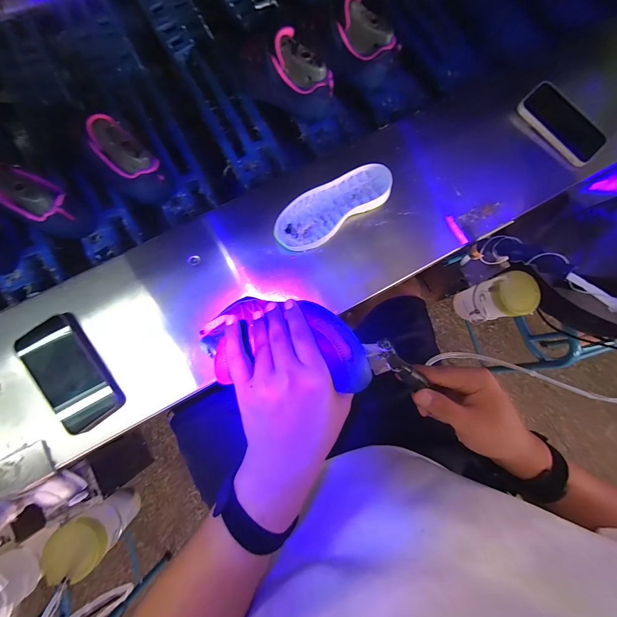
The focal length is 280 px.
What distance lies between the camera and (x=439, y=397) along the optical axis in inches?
11.29

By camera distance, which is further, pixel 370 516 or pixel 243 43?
pixel 243 43

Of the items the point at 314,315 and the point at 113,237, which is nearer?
the point at 314,315

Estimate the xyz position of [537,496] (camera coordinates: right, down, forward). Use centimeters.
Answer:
(23.7, 19.4, 29.4)

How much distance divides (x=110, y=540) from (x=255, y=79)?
793 mm

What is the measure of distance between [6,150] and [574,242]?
3.777 ft

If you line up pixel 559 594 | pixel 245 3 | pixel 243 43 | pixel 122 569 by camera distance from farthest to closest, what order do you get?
pixel 122 569
pixel 245 3
pixel 243 43
pixel 559 594

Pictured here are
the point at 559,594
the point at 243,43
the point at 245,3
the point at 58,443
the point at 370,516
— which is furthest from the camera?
the point at 245,3

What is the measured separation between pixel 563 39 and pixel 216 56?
0.675 meters

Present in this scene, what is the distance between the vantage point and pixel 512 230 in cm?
67.3

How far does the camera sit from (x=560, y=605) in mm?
191

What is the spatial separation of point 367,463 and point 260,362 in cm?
24.9

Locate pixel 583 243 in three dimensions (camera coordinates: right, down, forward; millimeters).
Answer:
(558, -131, 578)

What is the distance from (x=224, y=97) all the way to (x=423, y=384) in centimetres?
60.8

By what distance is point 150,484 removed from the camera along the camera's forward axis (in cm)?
111.2

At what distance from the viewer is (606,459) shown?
1.175 meters

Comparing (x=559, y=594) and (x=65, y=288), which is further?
(x=65, y=288)

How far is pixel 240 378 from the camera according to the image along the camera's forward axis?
9.55 inches

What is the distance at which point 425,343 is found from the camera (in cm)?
59.3

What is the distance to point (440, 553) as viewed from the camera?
24.5 cm

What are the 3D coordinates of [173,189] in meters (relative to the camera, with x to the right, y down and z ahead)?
(-0.236, -0.207, 0.498)

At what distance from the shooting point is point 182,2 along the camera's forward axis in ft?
1.826

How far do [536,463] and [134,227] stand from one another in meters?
0.634
